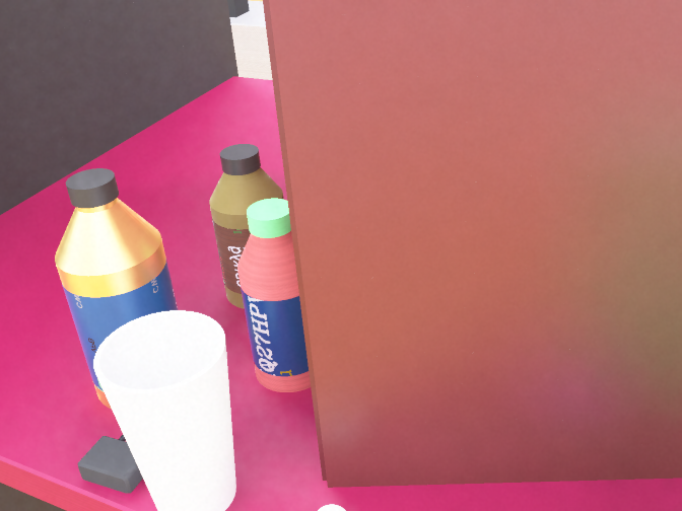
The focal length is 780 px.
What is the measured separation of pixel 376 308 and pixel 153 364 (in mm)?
145

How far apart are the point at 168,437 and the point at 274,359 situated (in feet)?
0.446

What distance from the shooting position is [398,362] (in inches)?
16.62

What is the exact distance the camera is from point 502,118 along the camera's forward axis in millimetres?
346

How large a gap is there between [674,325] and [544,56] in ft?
0.544

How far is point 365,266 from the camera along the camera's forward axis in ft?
1.279

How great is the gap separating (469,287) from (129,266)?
0.725 feet

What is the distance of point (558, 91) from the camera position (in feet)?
1.112

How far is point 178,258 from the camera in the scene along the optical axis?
722 millimetres

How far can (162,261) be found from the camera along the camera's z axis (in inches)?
20.39

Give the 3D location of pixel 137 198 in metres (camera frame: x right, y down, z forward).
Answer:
(-0.218, -0.061, 0.834)

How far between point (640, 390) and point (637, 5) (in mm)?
212

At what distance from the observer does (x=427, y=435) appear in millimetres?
450

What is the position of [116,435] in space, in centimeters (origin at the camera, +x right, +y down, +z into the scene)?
(-15.3, 12.2, 52.8)

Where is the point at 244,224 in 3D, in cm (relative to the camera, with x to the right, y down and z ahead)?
(-7.5, -2.4, 59.9)

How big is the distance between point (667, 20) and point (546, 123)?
63 mm

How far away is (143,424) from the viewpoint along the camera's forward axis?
1.331ft

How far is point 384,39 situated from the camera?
1.080ft
